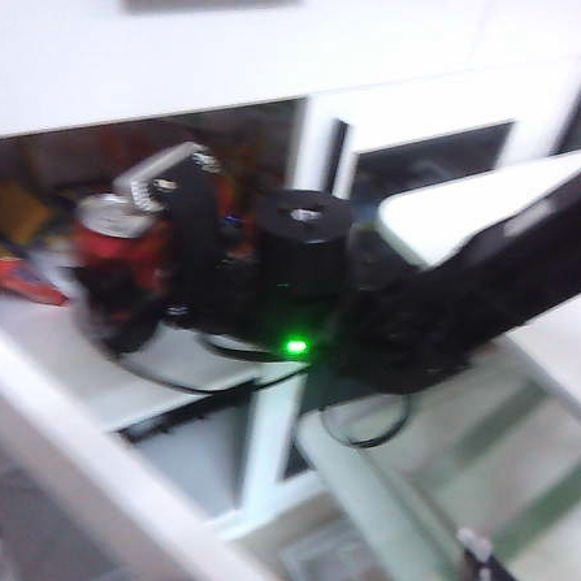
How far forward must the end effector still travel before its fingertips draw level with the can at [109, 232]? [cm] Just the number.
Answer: 32.2
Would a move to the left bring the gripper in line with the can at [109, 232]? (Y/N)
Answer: Y
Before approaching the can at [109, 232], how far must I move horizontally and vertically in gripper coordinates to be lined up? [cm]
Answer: left by 11.8 / down by 7.0
